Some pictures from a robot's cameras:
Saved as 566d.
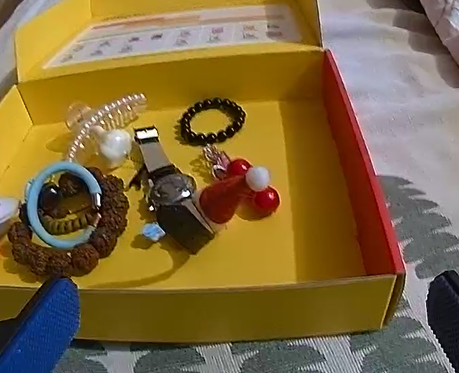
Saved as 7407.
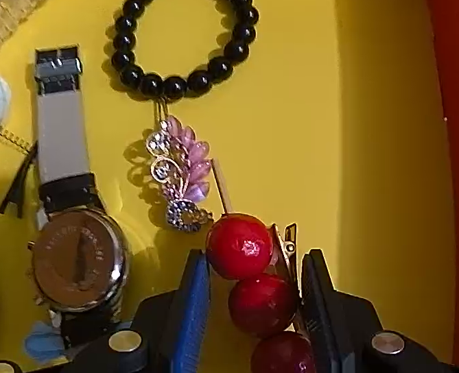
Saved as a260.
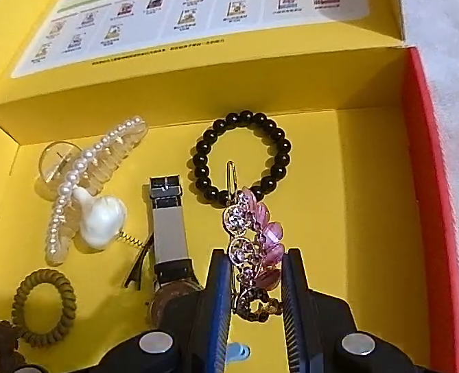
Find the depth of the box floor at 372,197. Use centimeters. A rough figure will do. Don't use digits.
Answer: twenty-three centimetres
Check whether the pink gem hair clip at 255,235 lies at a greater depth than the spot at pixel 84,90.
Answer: nope
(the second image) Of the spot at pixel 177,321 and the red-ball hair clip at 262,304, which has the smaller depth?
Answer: the spot at pixel 177,321
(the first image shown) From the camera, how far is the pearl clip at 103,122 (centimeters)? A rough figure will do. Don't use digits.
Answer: thirty-seven centimetres
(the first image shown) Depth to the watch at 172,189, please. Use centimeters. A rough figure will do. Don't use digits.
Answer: thirty-one centimetres
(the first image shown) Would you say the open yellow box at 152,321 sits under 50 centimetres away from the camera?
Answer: yep
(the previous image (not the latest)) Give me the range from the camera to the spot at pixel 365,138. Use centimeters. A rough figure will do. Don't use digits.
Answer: fifteen centimetres
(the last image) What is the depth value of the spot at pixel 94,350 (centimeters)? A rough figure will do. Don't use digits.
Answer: twenty-four centimetres
